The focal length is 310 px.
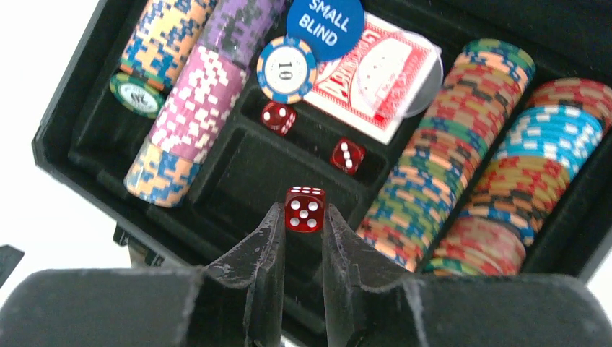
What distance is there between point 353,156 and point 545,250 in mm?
116

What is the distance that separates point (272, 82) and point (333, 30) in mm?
50

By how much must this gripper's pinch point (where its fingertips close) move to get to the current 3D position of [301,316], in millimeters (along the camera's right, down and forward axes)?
(-3, 67, 33)

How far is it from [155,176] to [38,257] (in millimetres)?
170

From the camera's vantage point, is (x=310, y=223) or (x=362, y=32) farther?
(x=362, y=32)

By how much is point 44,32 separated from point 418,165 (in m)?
0.323

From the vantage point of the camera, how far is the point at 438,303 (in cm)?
3.1

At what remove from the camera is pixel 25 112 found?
269mm

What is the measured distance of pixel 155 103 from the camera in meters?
0.220

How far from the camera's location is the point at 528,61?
0.521 ft

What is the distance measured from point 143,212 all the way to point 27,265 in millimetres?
160

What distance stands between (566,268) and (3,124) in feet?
1.400

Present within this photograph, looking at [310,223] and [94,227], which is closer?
[310,223]

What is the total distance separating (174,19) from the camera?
19.6cm

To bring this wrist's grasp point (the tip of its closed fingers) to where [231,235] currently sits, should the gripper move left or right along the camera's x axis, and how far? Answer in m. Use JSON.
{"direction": "left", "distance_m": 0.051}

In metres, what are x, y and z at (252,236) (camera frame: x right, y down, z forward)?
(-0.018, 0.020, 0.100)

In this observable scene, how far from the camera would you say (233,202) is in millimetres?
227

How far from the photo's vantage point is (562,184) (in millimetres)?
161

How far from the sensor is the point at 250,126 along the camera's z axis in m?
0.209

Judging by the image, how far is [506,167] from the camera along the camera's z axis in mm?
166

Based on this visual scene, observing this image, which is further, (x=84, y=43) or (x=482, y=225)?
(x=84, y=43)

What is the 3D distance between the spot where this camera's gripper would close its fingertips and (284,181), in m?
0.073

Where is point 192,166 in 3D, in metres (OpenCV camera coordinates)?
(-0.077, -0.005, 0.205)

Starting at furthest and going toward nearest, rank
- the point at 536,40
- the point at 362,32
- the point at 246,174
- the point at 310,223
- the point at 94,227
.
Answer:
1. the point at 94,227
2. the point at 246,174
3. the point at 362,32
4. the point at 536,40
5. the point at 310,223

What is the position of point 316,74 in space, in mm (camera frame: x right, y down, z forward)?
(5, -61, 192)

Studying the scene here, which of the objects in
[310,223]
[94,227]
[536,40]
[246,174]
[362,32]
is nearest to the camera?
[310,223]

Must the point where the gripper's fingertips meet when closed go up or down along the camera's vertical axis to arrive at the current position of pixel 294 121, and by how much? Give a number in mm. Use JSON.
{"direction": "up", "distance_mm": 52}
